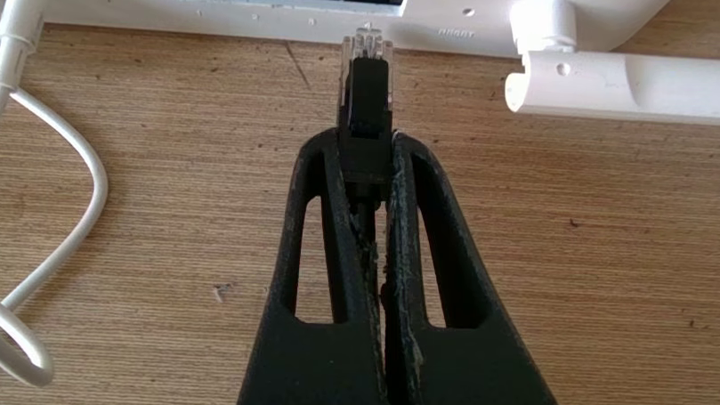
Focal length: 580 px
dist pixel column 440, row 85 to pixel column 262, row 94? (in cm) Round it. Return JSON. Answer: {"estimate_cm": 5}
From the camera, how far is pixel column 36, row 125? (in cm) Round it. Return JSON. Answer: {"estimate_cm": 14}
Camera distance of pixel column 92, row 17? (in cm) Round it. Return JSON. Answer: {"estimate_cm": 14}
the depth at pixel column 521, row 197? (in cm) Round it. Return JSON. Answer: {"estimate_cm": 15}
Estimate the distance from the camera to pixel column 262, row 94. (in cm) Round it. Return JSON. Answer: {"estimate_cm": 14}
